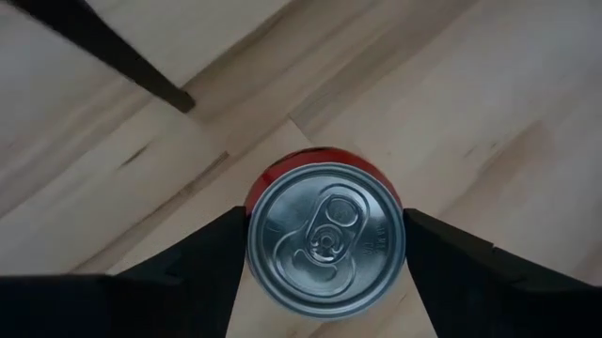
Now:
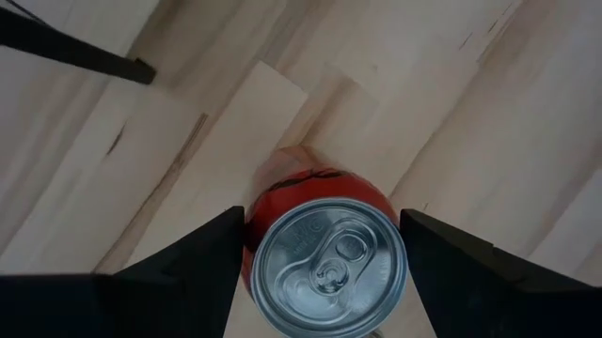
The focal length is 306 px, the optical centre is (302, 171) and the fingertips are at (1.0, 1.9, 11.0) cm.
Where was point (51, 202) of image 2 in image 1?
[49, 196]
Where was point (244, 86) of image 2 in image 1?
[270, 138]
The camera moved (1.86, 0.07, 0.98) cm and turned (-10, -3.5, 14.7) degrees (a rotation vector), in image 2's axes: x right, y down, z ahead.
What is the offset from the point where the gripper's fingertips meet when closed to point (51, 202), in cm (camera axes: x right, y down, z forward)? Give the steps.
Same point in image 1: (49, 196)
Lens distortion: small
With the camera's turn undone = (49, 196) rotated by (10, 3.5, -14.7) degrees = (89, 201)
Disparity in x = 89 - 51 = 38 px
Pixels from centre = 89 - 302 = -213 px
Depth = (focal length * move right - pixels from centre * move ahead) / disparity = (306 * 1.86 - (-213) * 0.98) / 38 = (569.16 - (-208.74)) / 38 = 777.9 / 38 = 20.5 cm
Right of the camera ≈ -17.1 cm
Down from the camera ≈ 2.1 cm
Offset = (right, down, depth) - fingertips = (-17.1, 2.1, 20.5) - (1.0, 1.9, 11.0) = (-18.1, 0.2, 9.5) cm
Would the fingertips close on that exact spot? no
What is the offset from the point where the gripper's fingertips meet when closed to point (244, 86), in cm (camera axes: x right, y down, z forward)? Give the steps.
Same point in image 1: (270, 138)
Lens distortion: small
With the camera's turn undone = (270, 138) rotated by (10, 3.5, -14.7) degrees = (273, 90)
Disparity in x = 273 - 244 = 29 px
Pixels from centre = 273 - 302 = -29 px
Depth = (focal length * move right - pixels from centre * move ahead) / disparity = (306 * 1.86 - (-29) * 0.98) / 29 = (569.16 - (-28.42)) / 29 = 597.58 / 29 = 20.6 cm
Right of the camera = (x - centre x) * depth / focal length = (244 - 302) * 20.6 / 306 = -3.9 cm
Down from the camera = (y - centre y) * depth / focal length = (86 - 171) * 20.6 / 306 = -5.7 cm
Offset = (right, down, depth) - fingertips = (-3.9, -5.7, 20.6) - (1.0, 1.9, 11.0) = (-4.9, -7.6, 9.6) cm
Would the fingertips close on that exact spot? no
